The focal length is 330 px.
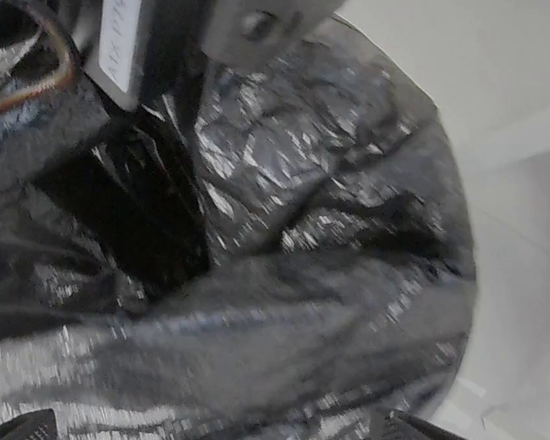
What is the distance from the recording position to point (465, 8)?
42.9cm

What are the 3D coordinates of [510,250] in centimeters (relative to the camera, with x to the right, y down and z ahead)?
(31.1, 3.4, 40.5)

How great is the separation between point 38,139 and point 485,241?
0.467 meters

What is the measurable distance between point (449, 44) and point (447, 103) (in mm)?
90

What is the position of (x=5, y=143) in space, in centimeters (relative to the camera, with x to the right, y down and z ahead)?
(-11.3, -3.6, 11.3)

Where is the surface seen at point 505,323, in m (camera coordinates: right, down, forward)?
(0.310, 0.127, 0.397)

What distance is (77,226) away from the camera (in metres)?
0.138

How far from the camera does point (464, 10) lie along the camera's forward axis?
42.8 cm

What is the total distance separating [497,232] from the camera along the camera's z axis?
404 millimetres

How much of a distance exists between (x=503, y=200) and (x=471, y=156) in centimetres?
7.1

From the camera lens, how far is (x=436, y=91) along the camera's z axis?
410 millimetres

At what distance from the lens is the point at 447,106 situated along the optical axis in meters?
0.411

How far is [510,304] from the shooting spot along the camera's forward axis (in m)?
0.400

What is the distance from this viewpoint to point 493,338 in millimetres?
394

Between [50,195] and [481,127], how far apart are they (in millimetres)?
485

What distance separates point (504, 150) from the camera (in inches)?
16.40
